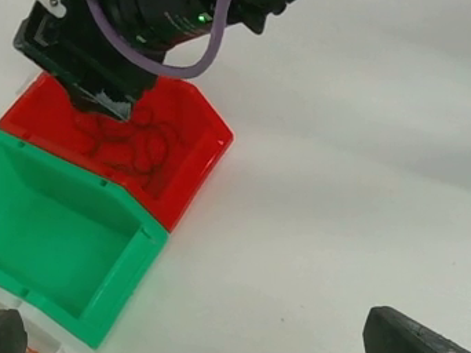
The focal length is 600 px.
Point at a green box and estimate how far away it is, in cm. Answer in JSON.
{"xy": [43, 226], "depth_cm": 57.5}
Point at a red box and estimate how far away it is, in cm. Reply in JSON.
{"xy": [153, 152], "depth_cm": 60.1}
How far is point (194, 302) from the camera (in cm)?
53.1
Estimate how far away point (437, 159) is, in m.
0.58
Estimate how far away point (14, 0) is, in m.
0.72
